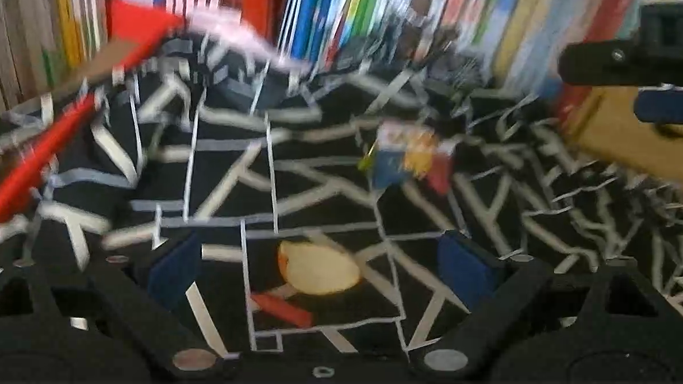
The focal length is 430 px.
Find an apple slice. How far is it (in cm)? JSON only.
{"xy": [319, 268], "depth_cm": 30.7}
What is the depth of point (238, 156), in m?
0.38
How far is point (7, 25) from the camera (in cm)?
31.3
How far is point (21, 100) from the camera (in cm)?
35.3
